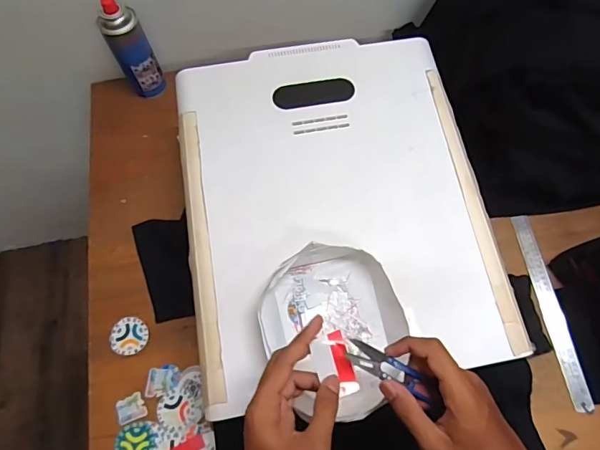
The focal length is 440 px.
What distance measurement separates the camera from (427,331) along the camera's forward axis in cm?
53.5

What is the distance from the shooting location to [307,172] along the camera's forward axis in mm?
621

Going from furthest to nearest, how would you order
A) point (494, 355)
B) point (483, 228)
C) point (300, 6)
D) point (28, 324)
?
1. point (28, 324)
2. point (300, 6)
3. point (483, 228)
4. point (494, 355)

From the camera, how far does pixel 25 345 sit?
1.501 meters

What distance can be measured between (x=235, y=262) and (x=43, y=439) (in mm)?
1247

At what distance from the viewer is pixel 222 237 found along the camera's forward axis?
594 mm

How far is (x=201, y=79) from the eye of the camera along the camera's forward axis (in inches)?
26.63

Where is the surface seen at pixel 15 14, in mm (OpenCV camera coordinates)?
(-1053, -782, 1721)

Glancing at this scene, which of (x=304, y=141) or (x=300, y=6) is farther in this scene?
(x=300, y=6)

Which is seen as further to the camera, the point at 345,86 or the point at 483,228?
the point at 345,86

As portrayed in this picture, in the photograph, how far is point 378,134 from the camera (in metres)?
0.634

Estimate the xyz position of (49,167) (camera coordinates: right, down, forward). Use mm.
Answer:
(-947, -219, 1748)

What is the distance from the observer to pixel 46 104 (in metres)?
1.741

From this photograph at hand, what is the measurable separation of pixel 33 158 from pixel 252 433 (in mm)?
1732

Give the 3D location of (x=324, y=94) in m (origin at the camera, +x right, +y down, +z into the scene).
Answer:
(0.038, -0.197, 0.665)

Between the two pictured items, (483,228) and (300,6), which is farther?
(300,6)

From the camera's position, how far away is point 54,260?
1.645 meters

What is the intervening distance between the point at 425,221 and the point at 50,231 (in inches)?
65.67

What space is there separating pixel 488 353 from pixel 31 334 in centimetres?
149.6

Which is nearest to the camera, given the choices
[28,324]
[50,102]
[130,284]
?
[130,284]

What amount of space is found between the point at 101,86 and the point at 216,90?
1.235 ft

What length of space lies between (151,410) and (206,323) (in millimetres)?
215

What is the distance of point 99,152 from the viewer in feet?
2.795
